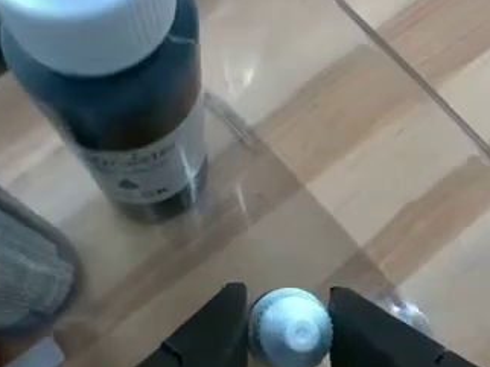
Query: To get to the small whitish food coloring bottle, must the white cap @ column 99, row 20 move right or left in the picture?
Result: Right.
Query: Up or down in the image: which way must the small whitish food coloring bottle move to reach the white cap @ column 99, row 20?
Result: Up.
